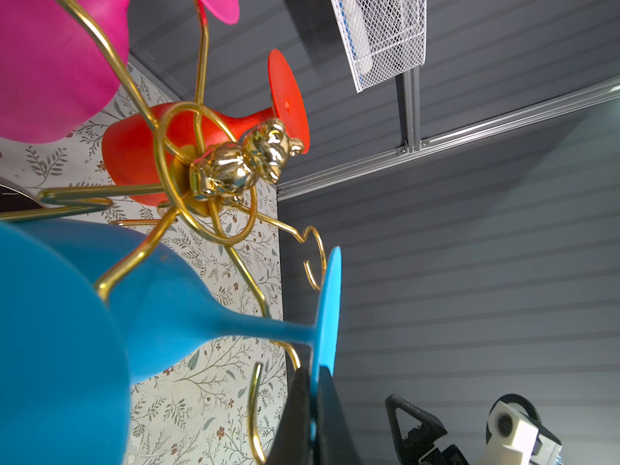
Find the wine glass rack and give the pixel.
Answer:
(220, 173)

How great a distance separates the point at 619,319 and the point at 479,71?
1.837ft

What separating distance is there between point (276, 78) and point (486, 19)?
505 millimetres

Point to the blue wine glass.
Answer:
[163,297]

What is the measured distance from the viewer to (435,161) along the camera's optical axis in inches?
29.94

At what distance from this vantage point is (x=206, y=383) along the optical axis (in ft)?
1.493

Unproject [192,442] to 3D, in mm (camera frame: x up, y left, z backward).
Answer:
(-307, 183, -408)

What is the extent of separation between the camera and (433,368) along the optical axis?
0.626 meters

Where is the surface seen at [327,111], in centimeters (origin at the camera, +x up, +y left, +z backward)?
(27.6, -4.4, -63.8)

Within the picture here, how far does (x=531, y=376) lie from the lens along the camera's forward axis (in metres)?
0.555

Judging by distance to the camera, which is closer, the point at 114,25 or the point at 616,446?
the point at 114,25

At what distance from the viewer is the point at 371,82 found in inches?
16.84

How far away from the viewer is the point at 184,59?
49.2cm

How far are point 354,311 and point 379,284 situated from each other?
0.325ft

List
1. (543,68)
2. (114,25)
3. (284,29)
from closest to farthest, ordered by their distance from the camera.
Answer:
1. (114,25)
2. (284,29)
3. (543,68)

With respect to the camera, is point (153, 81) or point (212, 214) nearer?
point (212, 214)

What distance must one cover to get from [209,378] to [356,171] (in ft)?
2.151

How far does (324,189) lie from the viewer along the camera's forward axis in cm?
88.3

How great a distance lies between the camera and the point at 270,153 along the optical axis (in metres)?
0.113
